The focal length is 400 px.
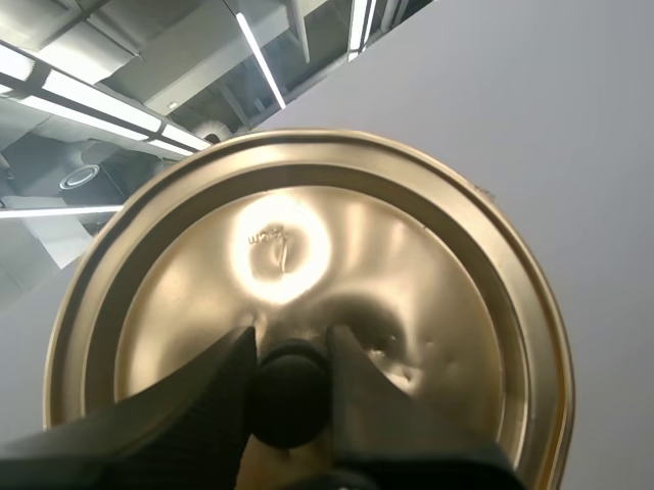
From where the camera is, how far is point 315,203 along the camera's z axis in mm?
144

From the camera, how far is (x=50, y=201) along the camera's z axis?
207.5cm

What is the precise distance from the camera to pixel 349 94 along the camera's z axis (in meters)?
0.373

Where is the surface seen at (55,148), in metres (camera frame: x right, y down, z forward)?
(-1.480, -0.509, 2.089)

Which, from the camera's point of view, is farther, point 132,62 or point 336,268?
point 132,62

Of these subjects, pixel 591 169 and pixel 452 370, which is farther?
pixel 591 169

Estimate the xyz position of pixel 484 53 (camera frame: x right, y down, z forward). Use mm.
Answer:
(143, -182, 375)

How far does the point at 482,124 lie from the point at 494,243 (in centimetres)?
28.2

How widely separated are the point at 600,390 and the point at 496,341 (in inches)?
13.40

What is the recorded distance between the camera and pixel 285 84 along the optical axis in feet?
9.539

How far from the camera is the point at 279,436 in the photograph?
11.6cm

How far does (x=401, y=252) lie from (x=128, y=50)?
7.845 ft

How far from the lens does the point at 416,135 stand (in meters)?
0.372

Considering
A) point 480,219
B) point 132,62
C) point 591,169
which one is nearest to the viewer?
point 480,219

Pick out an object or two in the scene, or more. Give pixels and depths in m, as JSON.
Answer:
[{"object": "gold lid", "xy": [308, 256], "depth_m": 0.141}]

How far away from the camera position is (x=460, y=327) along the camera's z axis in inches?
5.36

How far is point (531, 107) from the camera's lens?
371 millimetres

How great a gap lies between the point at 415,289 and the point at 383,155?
1.86 inches
